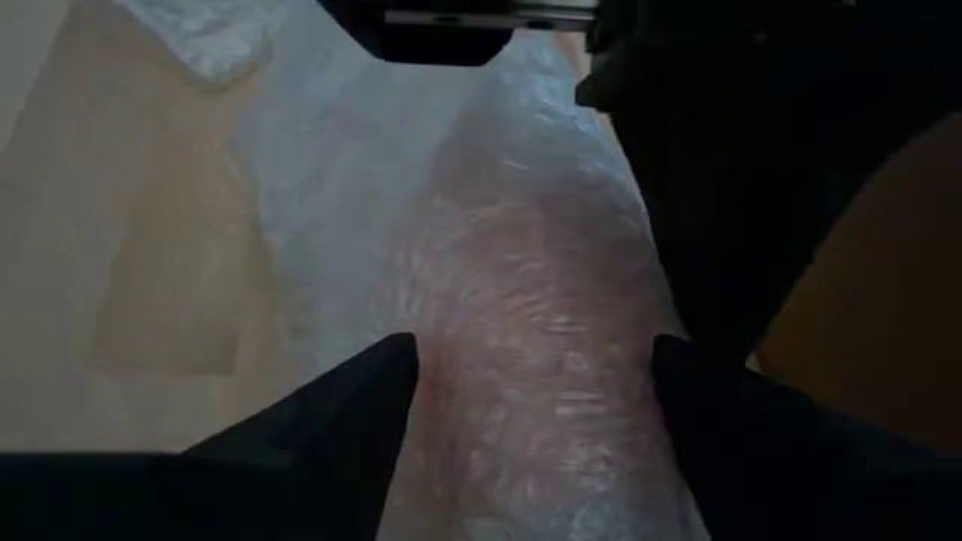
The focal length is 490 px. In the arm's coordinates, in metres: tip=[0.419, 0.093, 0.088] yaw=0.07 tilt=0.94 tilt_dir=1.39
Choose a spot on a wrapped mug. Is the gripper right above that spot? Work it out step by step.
Wrapped mug: at (525, 314)
Spot straight below the gripper: (526, 357)
Error right in the image: about 0.001 m
Error up in the image: about 0.010 m
Image right, in the arm's axes = (cos(yaw), sin(yaw)) = (cos(0.07), sin(0.07)) = (0.998, 0.070)
Image up, in the arm's axes = (-sin(yaw), cos(yaw)) = (-0.070, 0.998)
Move = error right * image right + error up * image up = 0.001 * (0.998, 0.070) + 0.010 * (-0.070, 0.998) = (0.000, 0.010) m
Target = tip + move = (0.419, 0.093) + (0.000, 0.010) = (0.419, 0.103) m
Distance to move = sqrt(0.000^2 + 0.010^2) = 0.010 m
Lined up (within 0.02 m)? 0.010 < 0.02, so yes
